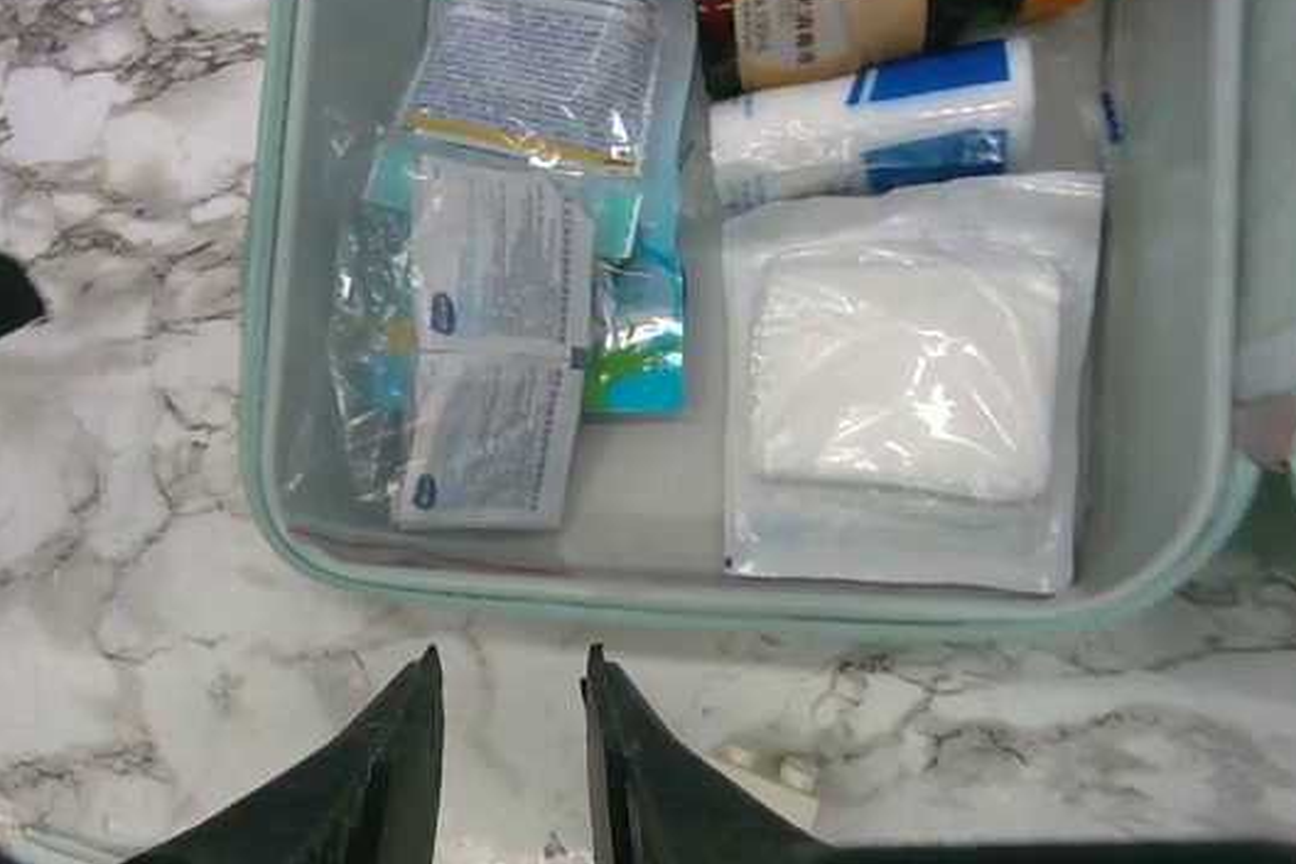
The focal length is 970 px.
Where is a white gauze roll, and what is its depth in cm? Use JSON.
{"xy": [941, 116], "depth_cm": 24.9}
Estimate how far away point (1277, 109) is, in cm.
18.4
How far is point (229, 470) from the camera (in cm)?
34.7
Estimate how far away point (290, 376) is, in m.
0.251
